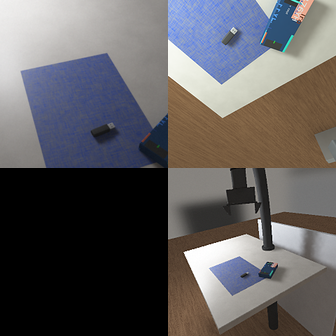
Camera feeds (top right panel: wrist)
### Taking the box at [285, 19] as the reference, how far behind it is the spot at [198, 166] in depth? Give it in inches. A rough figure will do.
82 inches

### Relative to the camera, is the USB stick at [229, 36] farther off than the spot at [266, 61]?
nope

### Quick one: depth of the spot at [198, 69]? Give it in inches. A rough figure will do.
16 inches

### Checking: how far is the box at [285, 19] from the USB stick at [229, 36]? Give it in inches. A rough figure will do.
5 inches

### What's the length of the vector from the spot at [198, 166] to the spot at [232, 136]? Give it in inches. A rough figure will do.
41 inches

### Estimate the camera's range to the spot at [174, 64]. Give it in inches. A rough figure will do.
15 inches

